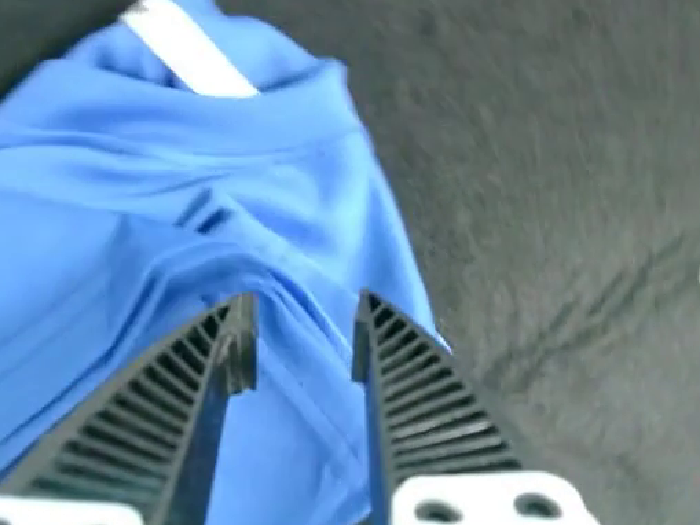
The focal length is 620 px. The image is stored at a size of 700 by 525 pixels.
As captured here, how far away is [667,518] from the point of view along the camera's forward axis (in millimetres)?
163

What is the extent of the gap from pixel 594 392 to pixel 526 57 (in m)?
0.098

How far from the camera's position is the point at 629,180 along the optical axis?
0.595 feet

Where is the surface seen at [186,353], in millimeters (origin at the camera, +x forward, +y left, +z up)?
(108, 28, -16)

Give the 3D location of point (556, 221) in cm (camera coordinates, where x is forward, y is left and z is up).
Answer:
(17.7, -5.8, 1.1)

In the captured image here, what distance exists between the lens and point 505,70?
0.186m

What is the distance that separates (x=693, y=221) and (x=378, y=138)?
9.2cm

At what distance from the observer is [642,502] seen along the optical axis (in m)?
0.163

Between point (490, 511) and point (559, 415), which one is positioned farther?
point (559, 415)

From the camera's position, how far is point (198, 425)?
0.095m

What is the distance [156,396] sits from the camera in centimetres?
9.5

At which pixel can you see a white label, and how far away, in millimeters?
(190, 44), 176 millimeters

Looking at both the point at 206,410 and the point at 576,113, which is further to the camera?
the point at 576,113

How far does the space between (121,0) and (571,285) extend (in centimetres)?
15.5

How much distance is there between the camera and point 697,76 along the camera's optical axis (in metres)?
0.190

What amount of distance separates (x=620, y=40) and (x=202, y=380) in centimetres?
16.4

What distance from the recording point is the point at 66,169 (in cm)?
15.7

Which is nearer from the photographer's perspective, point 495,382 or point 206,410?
point 206,410
